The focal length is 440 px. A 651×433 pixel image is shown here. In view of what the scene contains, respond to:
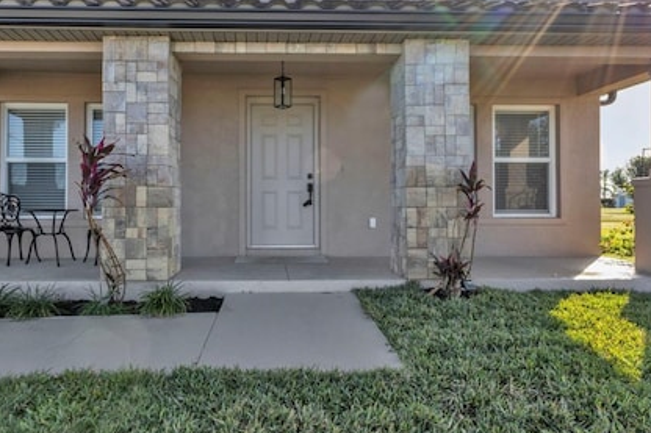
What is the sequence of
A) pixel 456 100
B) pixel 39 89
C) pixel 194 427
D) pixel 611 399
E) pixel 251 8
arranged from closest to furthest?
1. pixel 194 427
2. pixel 611 399
3. pixel 251 8
4. pixel 456 100
5. pixel 39 89

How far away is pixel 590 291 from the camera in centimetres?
540

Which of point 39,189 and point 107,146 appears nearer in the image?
point 107,146

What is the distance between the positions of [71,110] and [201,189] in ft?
7.90

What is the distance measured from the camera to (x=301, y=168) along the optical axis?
7.02 metres

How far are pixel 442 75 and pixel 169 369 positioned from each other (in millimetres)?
4192

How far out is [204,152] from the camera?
672 cm

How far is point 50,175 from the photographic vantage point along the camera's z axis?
258 inches

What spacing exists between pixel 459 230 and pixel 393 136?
140cm

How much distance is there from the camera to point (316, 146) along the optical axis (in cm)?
698

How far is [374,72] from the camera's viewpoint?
21.4 ft

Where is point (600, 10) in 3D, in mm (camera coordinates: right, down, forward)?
(2740, -2092, 4598)

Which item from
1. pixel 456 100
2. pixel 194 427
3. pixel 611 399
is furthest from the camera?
pixel 456 100

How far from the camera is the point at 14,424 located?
2241 mm

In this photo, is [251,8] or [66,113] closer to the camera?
[251,8]

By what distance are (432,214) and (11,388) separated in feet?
14.0

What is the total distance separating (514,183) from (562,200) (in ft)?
2.60

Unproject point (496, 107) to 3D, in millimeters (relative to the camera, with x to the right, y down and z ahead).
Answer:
(2827, -1849, 7526)

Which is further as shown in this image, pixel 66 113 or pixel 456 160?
pixel 66 113

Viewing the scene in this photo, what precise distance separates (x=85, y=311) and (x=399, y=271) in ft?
11.8

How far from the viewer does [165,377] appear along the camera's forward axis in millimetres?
2874

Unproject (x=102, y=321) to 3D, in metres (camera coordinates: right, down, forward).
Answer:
(-2.18, 1.02, 4.08)

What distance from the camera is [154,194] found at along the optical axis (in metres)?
4.76
